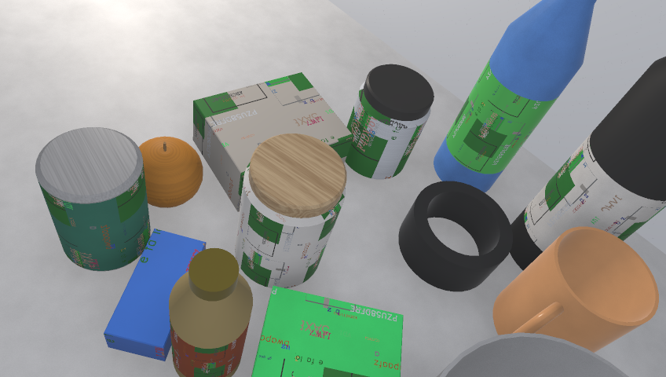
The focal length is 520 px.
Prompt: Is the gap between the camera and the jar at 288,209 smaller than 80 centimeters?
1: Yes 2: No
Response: 1

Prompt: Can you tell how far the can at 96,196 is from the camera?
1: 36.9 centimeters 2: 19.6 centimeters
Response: 1

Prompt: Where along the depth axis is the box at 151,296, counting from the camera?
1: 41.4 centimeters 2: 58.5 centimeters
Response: 1

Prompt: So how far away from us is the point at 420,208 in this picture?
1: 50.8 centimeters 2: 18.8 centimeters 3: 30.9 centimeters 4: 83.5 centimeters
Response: 1

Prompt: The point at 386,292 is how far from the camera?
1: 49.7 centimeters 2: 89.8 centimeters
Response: 1

